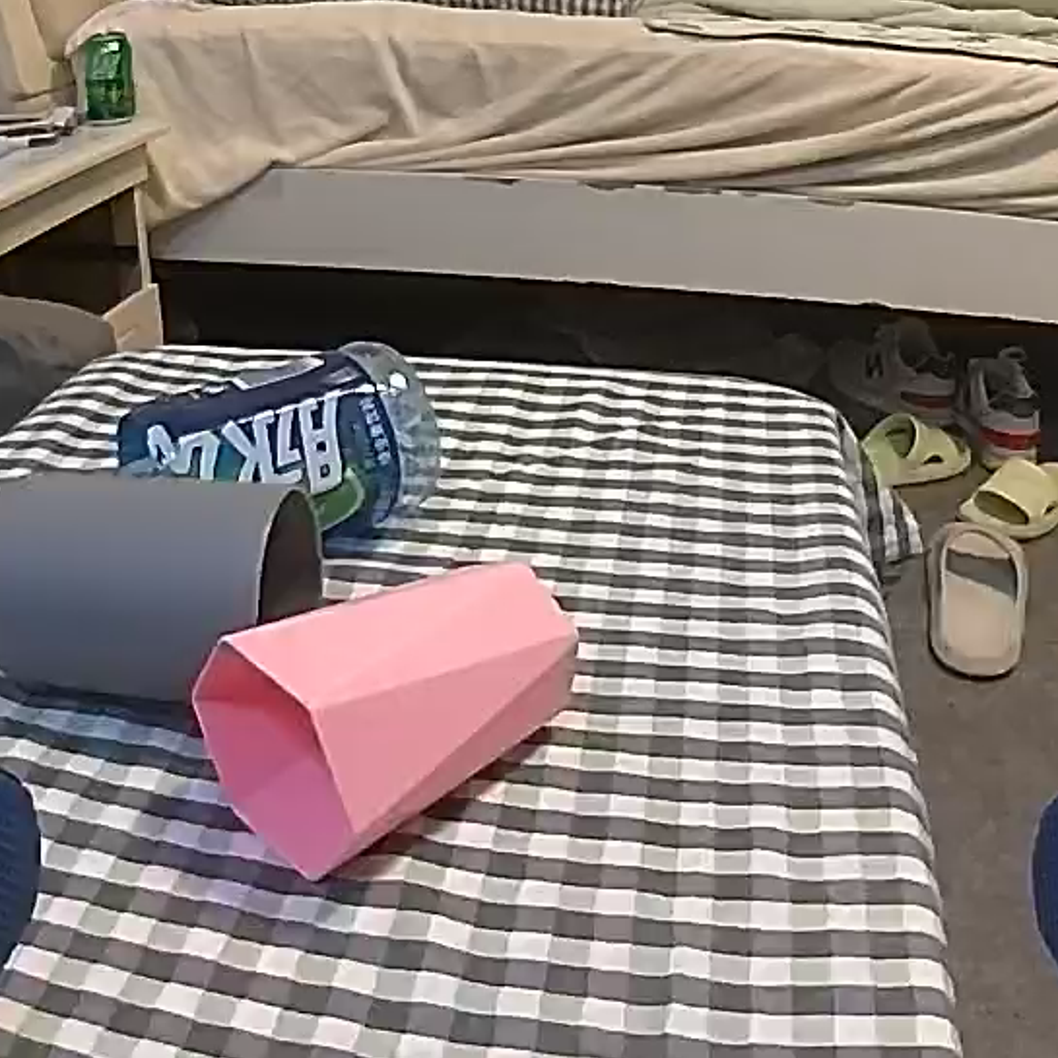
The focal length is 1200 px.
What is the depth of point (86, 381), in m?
0.596
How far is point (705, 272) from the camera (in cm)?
154.1
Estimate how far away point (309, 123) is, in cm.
157.8
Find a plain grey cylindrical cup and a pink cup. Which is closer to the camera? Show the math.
Plain grey cylindrical cup: pixel (107, 583), depth ≈ 33.5 cm
Pink cup: pixel (344, 715), depth ≈ 28.1 cm
Depths: 28.1 < 33.5
Answer: pink cup
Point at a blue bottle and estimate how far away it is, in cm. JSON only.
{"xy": [344, 426], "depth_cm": 43.5}
